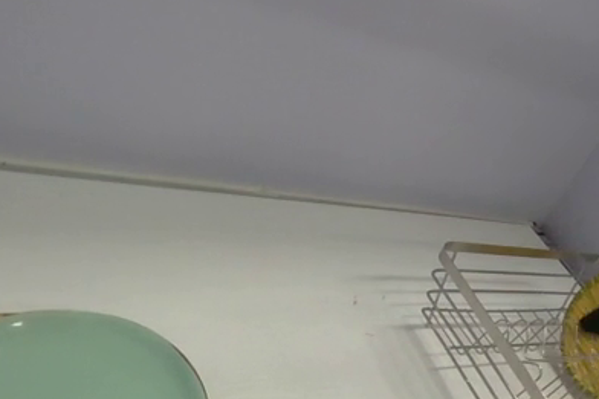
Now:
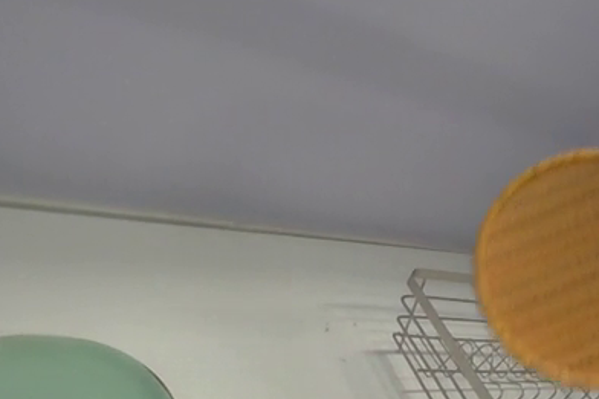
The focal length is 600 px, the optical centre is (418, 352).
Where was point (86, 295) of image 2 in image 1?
[110, 267]
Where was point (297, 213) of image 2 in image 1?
[324, 179]
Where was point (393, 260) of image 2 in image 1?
[422, 229]
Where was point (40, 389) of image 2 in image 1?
[65, 366]
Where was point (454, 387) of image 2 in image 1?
[488, 362]
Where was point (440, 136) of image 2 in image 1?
[475, 98]
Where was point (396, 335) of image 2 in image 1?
[425, 310]
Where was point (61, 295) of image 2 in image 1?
[85, 267]
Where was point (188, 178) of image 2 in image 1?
[213, 142]
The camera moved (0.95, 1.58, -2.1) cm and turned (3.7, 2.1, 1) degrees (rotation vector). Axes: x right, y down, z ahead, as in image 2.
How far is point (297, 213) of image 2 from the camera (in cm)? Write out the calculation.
Match in image 1: (324, 179)
Lens distortion: small
Without the rotation = (324, 179) rotated by (-3.7, -2.1, -1) degrees = (300, 221)
Shift in y = 221 - 213 = 8 px, too small to triangulate
Depth by eye ≈ 84.4 cm
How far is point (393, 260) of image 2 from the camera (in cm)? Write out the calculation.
Match in image 1: (422, 229)
Lens distortion: small
Without the rotation = (422, 229) rotated by (-3.7, -2.1, -1) degrees = (398, 269)
Shift in y = 269 - 260 = 9 px, too small to triangulate
Depth by eye ≈ 91.5 cm
